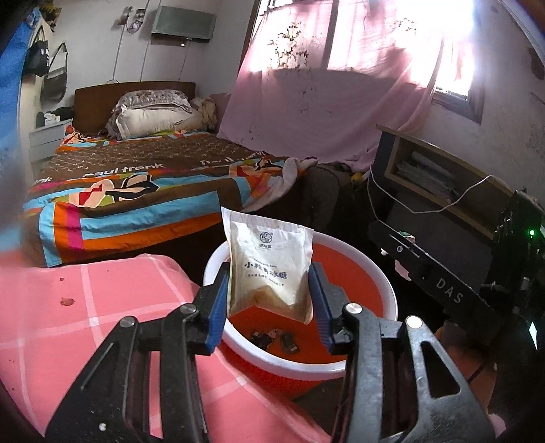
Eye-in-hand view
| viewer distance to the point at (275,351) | 42 centimeters |
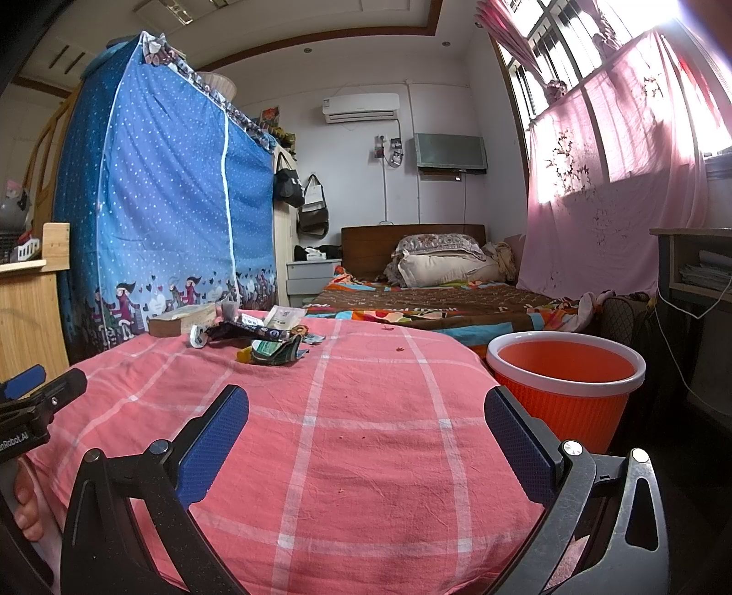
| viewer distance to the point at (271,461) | 17 centimeters |
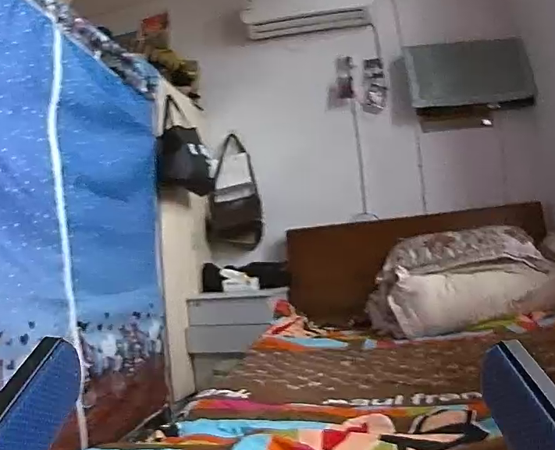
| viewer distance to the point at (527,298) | 182 centimeters |
